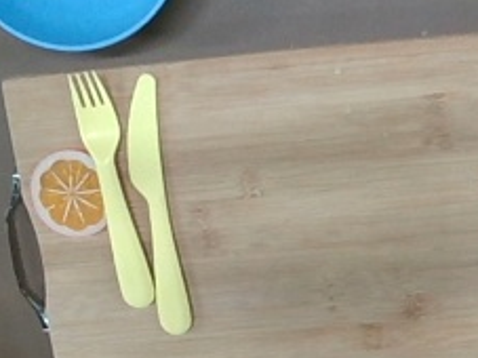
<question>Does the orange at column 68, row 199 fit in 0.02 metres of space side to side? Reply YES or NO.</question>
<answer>NO</answer>
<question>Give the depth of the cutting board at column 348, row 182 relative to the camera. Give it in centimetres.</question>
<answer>52.4 centimetres</answer>
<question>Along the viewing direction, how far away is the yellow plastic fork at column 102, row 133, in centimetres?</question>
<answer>51.7 centimetres</answer>
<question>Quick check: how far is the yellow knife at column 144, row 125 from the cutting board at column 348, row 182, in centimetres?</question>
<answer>13.5 centimetres</answer>
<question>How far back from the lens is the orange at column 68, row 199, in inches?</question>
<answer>20.9 inches</answer>
